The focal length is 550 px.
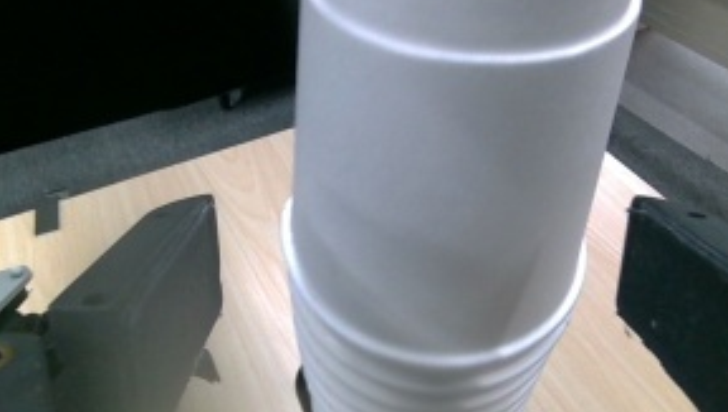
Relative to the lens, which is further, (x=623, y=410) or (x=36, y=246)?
(x=36, y=246)

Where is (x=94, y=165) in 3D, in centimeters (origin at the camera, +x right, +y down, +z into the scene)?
(-75.5, -11.4, 154.3)

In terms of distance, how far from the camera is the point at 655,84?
1.755m

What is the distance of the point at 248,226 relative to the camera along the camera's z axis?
0.499m

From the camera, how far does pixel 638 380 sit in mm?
397

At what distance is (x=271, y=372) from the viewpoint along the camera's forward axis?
0.403 metres

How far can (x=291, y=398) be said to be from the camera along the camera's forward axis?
1.280 feet

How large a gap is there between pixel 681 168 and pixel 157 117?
1.536 metres

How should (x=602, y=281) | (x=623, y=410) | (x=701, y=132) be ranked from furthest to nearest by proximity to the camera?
(x=701, y=132) → (x=602, y=281) → (x=623, y=410)

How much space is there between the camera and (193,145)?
158.9 cm

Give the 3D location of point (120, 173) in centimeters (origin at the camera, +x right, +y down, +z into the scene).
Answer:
(-67.3, -9.2, 152.1)

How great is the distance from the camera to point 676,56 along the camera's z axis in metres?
1.855

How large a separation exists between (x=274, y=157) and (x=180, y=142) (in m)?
1.137

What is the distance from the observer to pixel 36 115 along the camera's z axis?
3.919 ft

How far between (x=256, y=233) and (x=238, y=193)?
56 millimetres

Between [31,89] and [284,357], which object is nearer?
[284,357]

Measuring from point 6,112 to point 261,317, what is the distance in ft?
3.388

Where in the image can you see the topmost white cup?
(468,104)
